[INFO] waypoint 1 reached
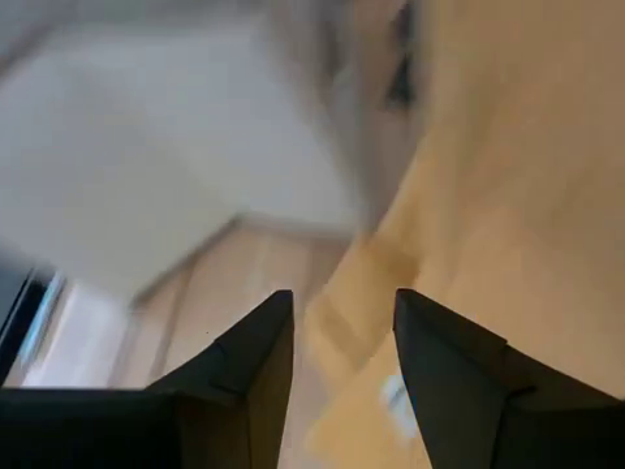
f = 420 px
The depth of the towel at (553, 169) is 28.2 centimeters.
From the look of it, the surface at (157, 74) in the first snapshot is 21.5 centimeters from the camera.
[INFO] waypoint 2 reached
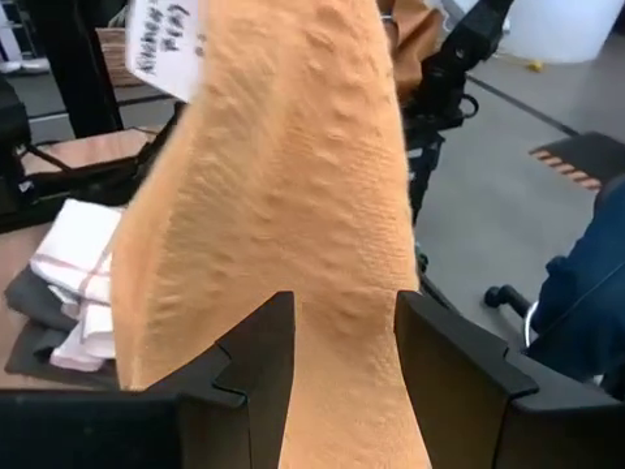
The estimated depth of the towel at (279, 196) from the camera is 10.7 centimeters.
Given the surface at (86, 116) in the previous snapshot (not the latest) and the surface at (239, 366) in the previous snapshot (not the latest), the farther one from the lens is the surface at (86, 116) in the previous snapshot (not the latest).
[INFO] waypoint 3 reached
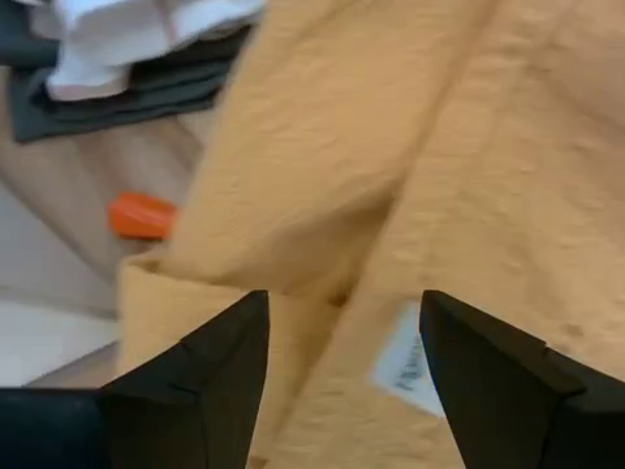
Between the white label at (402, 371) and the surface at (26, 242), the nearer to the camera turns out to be the white label at (402, 371).
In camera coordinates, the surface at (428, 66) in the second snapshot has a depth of 63.4 centimeters.
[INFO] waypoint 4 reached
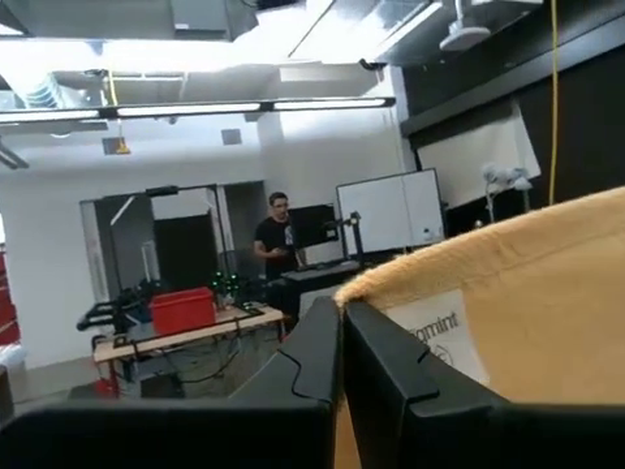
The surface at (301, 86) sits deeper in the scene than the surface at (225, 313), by 123.4 centimeters.
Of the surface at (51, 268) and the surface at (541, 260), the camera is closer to the surface at (541, 260).
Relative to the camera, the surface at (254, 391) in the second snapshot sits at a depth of 6.2 centimeters.
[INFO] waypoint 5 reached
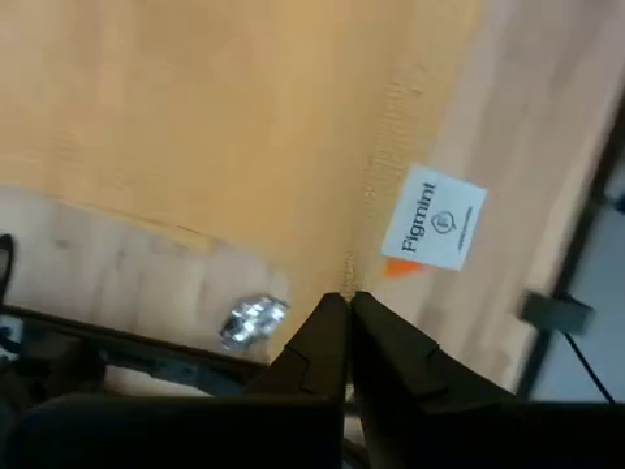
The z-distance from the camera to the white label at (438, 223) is 33.7 centimeters.
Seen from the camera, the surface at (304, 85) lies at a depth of 31.4 centimeters.
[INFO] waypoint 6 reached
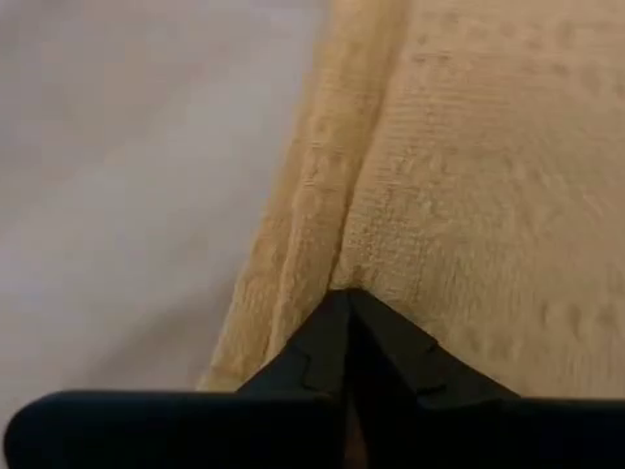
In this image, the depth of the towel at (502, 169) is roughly 11.4 centimeters.
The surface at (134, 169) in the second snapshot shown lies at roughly 49.3 centimeters from the camera.
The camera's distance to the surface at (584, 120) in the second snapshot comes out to 219.9 centimeters.
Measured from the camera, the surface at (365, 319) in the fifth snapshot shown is 8.5 centimeters away.
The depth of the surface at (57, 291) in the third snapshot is 21.5 centimeters.
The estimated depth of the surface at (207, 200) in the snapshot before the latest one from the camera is 32.1 centimeters.
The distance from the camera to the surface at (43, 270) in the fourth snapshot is 462.4 centimeters.
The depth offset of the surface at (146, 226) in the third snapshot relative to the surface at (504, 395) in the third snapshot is 14.0 centimeters.
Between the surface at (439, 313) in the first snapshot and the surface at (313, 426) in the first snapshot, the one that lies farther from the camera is the surface at (313, 426) in the first snapshot.
